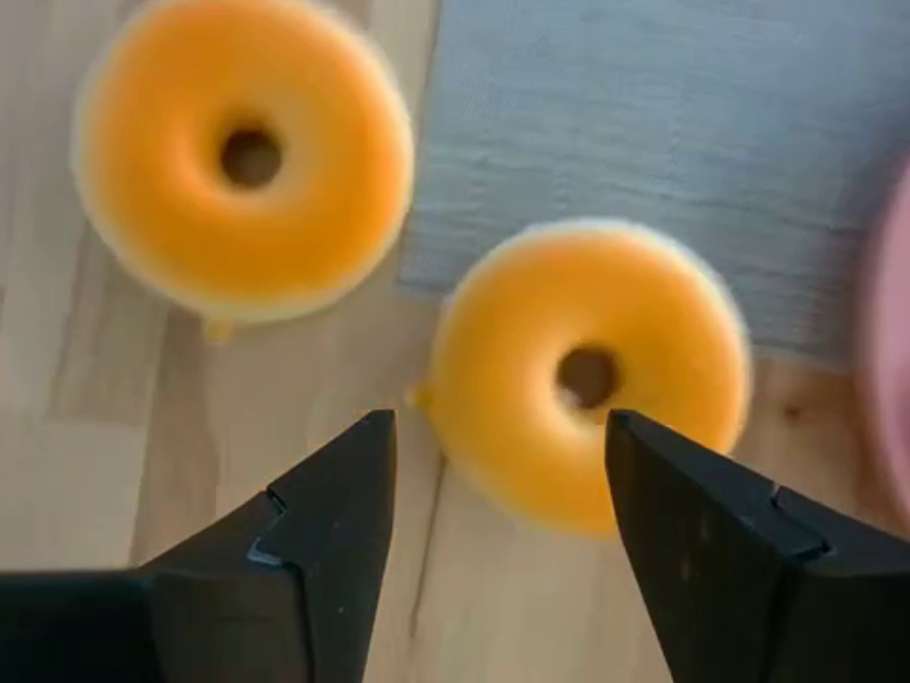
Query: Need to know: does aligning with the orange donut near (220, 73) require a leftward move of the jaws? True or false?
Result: True.
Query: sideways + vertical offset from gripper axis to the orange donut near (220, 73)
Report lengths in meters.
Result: You'd move 0.065 m to the left and 0.064 m up.
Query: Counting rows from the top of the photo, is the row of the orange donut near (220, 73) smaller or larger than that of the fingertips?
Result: The row number is smaller for the orange donut near (220, 73).
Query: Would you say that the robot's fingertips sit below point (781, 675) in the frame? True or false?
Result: False.
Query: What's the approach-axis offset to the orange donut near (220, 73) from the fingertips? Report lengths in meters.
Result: About 0.057 m, forward only.
